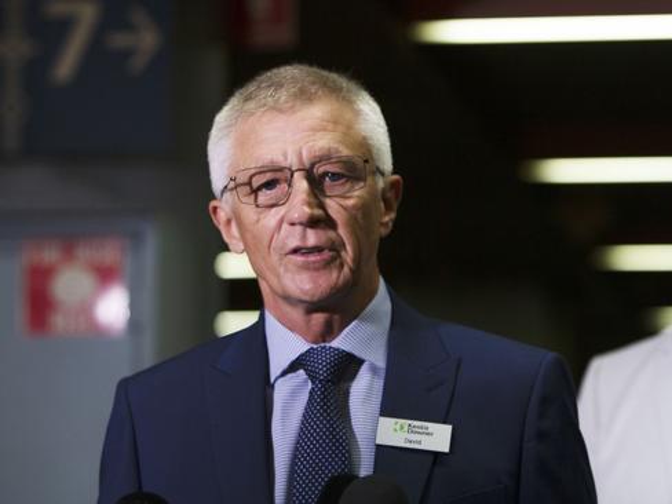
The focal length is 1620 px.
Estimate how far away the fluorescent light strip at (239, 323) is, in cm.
605.5
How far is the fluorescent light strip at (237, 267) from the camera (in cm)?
842.2
